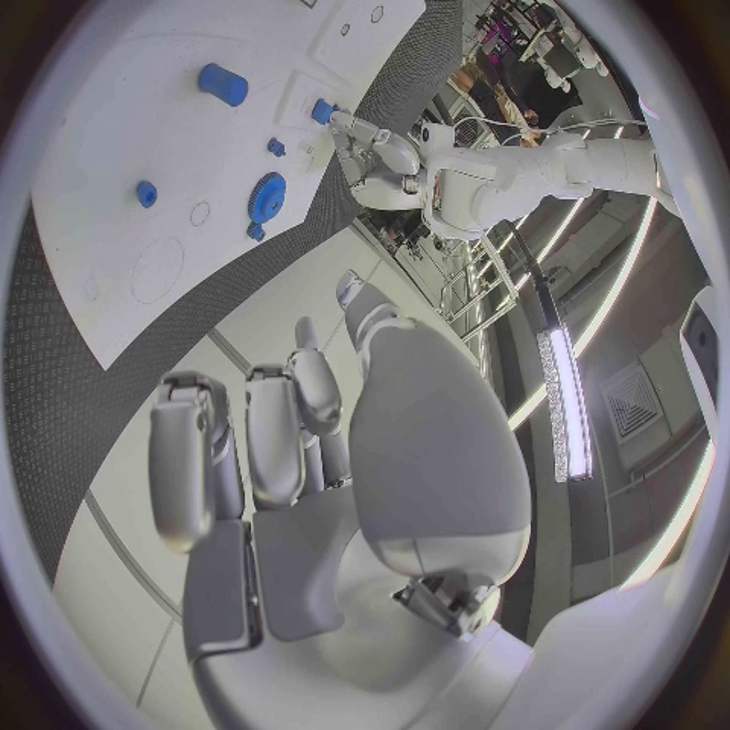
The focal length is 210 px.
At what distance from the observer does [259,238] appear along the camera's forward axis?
9.83 inches

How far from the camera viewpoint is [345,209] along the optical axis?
566 millimetres

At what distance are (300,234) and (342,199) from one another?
0.163m

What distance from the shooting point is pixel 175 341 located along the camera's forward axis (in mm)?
228

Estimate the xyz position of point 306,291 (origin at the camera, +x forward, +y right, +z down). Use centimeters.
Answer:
(128.7, -33.6, -38.0)

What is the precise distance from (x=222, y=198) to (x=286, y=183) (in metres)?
0.114

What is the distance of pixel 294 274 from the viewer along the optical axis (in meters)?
1.246

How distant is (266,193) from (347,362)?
1.246 meters

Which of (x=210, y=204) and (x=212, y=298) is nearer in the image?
(x=210, y=204)

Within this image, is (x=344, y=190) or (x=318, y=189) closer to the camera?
(x=318, y=189)

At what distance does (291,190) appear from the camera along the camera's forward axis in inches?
10.49

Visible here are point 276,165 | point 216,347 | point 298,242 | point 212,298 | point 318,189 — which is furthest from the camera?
point 216,347

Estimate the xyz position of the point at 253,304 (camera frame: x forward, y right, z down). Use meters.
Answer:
(1.096, -0.615, -0.277)

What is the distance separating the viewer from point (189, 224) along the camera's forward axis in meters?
0.143

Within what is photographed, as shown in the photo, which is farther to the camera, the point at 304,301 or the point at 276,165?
the point at 304,301

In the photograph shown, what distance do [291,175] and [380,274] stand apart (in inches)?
48.39

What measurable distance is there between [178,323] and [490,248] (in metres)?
1.445

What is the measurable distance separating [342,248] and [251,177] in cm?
134.2

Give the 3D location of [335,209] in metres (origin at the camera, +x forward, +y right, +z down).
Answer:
(0.497, -0.061, -0.337)

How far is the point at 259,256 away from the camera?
1.069 ft

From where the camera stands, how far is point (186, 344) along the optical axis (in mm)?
259

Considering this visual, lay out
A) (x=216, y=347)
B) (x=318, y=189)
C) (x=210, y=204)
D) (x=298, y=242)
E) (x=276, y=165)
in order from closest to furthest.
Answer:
(x=210, y=204) → (x=276, y=165) → (x=318, y=189) → (x=298, y=242) → (x=216, y=347)

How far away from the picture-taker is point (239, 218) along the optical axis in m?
0.210
